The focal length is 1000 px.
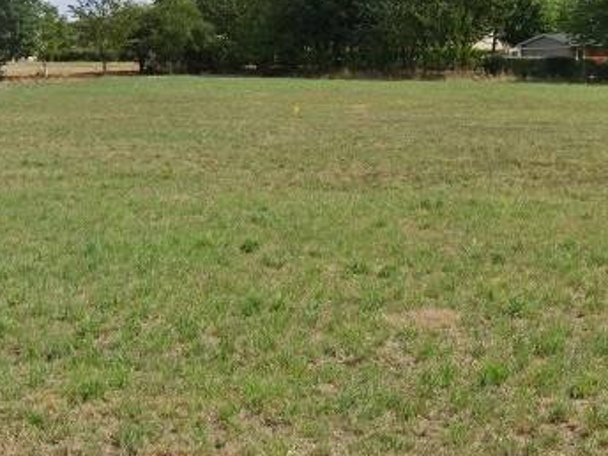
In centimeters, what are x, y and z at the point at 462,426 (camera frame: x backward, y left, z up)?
(-500, -80, -101)

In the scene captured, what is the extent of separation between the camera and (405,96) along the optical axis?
130 feet

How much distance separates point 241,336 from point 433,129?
1717cm

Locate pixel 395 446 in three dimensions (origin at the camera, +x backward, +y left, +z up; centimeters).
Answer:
(-481, -44, -106)

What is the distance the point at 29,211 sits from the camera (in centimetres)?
1203

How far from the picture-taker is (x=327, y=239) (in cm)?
1010

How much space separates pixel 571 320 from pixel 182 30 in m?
64.3

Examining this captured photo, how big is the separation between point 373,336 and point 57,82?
51.9m

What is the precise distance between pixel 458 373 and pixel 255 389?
120 cm

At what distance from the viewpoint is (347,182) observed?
14398 millimetres

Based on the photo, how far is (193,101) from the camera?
1387 inches

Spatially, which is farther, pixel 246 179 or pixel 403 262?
pixel 246 179

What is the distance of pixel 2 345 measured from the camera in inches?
261

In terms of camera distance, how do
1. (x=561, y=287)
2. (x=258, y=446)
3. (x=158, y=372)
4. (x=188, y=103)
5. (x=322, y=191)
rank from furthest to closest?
(x=188, y=103)
(x=322, y=191)
(x=561, y=287)
(x=158, y=372)
(x=258, y=446)

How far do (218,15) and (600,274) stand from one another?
67.2 metres

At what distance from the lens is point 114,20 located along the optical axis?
71989 millimetres

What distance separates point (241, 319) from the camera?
7.08 metres

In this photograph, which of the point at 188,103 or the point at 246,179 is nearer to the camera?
the point at 246,179

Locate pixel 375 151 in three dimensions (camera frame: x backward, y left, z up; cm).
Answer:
(-1860, -133, 142)

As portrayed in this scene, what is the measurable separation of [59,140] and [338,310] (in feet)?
49.2

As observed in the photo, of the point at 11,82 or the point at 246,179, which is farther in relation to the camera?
the point at 11,82

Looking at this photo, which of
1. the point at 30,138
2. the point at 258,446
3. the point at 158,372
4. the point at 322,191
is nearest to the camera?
the point at 258,446

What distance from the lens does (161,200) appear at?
1268 cm
